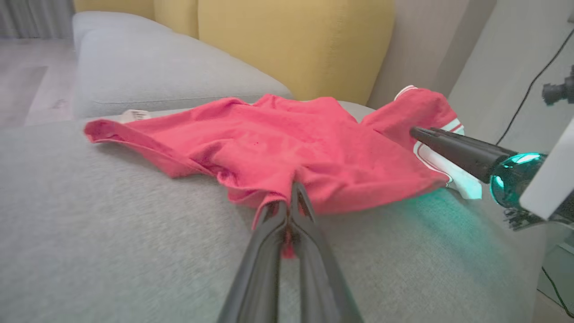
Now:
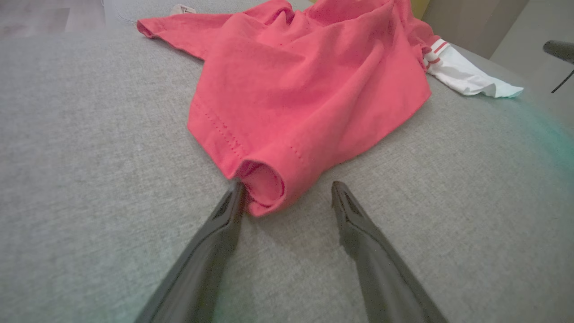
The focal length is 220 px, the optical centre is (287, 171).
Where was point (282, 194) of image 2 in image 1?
moved
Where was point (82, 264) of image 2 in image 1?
out of view
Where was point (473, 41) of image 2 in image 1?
hidden
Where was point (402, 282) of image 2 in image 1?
on the gripper
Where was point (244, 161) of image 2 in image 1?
moved
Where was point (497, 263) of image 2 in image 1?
out of view
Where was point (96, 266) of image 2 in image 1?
out of view
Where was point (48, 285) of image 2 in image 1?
out of view
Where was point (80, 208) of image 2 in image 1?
out of view
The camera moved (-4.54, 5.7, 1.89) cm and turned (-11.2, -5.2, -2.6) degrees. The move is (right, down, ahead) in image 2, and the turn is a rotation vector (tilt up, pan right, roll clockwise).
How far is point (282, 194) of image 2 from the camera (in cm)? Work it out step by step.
Same point in image 1: it moved, so can't triangulate
Depth: about 9.3 cm
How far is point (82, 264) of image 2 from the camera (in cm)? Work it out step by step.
Same point in image 1: out of view, so can't triangulate
Depth: about 7.4 cm
